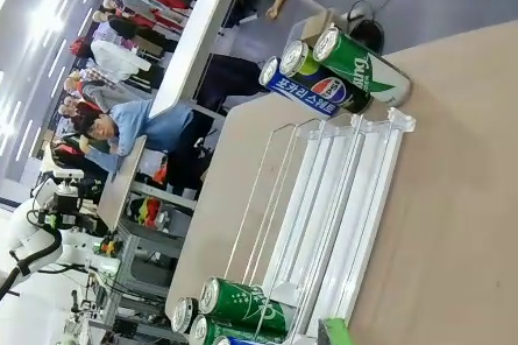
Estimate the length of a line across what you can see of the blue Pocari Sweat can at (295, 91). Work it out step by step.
Actual size ~ 11.7 cm
Edge pixels: (264, 66), (320, 112)
Size in the image = sqrt((320 - 264)**2 + (112 - 66)**2) = 72 px
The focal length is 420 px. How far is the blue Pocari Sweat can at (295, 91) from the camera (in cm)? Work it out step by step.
Depth = focal length * actual size / size in the image = 420 * 11.7 / 72 = 68.2 cm
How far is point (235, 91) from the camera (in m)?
2.738
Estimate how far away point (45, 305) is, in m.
2.618
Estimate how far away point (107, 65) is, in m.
4.366
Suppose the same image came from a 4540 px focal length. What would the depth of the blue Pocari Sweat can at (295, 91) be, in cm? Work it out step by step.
Depth = focal length * actual size / size in the image = 4540 * 11.7 / 72 = 737.8 cm
